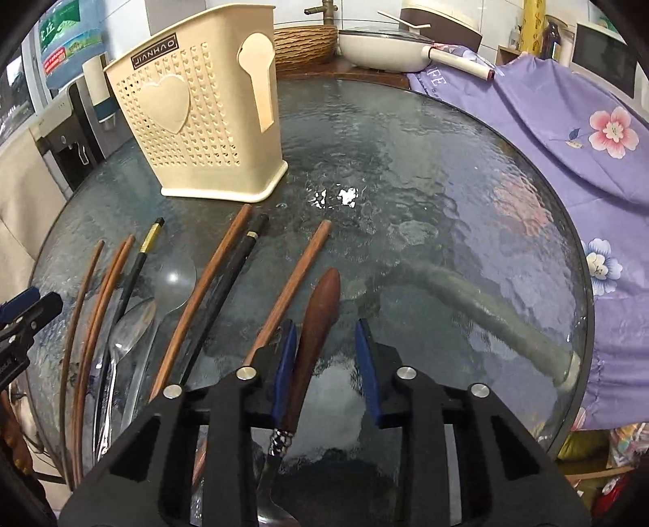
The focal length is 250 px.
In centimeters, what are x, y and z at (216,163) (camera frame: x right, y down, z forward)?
(-8.5, -7.8, 17.3)

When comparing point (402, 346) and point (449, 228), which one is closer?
point (402, 346)

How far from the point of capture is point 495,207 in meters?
0.193

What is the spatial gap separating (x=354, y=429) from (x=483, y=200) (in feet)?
0.719

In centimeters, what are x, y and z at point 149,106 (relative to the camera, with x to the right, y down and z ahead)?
(-13.8, -12.2, 13.1)

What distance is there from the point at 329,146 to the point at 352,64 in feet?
1.982

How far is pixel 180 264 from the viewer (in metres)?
0.154

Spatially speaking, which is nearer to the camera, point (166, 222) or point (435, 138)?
point (166, 222)

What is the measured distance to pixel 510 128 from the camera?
0.404m

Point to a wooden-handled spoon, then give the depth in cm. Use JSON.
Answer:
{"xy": [316, 320], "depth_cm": 12.4}

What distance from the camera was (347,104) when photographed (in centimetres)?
34.6

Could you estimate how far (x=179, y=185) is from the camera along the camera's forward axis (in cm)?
20.7

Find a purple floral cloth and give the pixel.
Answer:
(568, 133)

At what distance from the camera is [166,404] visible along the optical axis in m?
0.057

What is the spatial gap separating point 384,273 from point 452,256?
0.178 feet

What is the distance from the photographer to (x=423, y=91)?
1.645ft

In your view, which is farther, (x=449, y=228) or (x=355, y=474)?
(x=449, y=228)

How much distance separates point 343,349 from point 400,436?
5.7cm

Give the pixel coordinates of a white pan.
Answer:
[385, 48]

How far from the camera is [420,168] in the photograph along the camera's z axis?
0.744 feet
